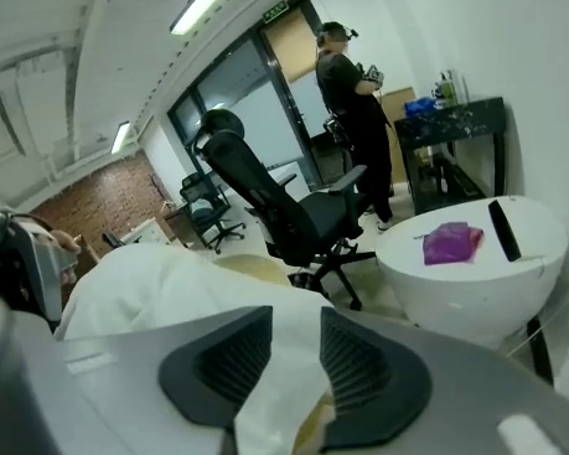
depth to the spot at pixel (403, 176): 187 cm
far object the person at pixel (353, 115) vs the spot at pixel (251, 243): The spot at pixel (251, 243)
real distance the spot at pixel (441, 84) to the person at pixel (353, 115): 72 cm
depth reading for the spot at pixel (398, 98): 141 cm
real distance the spot at pixel (325, 148) to the spot at pixel (269, 83): 124 cm
the spot at pixel (325, 148) camera distance: 249 cm
3D distance between the spot at pixel (148, 207) and the spot at pixel (398, 98): 530 cm
